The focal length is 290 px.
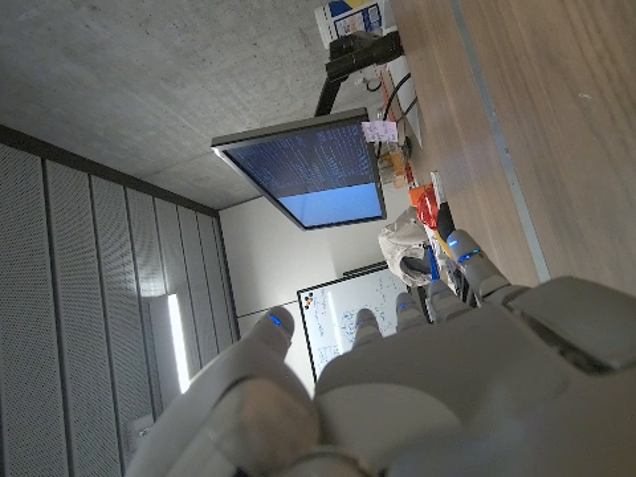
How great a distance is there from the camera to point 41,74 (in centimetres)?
123.1

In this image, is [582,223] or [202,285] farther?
[202,285]

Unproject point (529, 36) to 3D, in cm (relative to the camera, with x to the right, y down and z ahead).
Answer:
(12.6, -11.0, 16.5)

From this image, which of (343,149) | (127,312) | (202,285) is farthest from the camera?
(202,285)

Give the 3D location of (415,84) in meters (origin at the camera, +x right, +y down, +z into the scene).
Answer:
(0.178, -0.255, 0.523)

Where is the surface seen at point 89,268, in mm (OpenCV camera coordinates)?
(-1087, 139, 1565)

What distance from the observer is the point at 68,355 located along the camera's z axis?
1.364 metres

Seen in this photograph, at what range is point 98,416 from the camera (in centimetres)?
139.2

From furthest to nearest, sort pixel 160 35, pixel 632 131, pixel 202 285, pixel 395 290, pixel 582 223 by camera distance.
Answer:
1. pixel 202 285
2. pixel 395 290
3. pixel 160 35
4. pixel 582 223
5. pixel 632 131

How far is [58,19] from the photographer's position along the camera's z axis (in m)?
1.059

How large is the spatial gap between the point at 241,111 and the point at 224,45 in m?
0.392

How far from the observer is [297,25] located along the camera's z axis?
1193 mm

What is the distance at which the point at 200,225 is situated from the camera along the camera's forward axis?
2.449 metres

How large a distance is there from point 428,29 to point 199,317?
2149 mm

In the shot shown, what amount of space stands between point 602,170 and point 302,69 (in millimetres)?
1458

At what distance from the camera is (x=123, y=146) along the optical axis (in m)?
1.695

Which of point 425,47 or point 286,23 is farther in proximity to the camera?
point 286,23

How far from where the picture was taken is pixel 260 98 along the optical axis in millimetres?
1541

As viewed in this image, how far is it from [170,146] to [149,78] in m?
0.485

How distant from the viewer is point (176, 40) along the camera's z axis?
46.46 inches

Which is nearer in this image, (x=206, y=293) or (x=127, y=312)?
(x=127, y=312)

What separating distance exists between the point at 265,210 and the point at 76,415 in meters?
1.659

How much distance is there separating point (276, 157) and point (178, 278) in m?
1.605
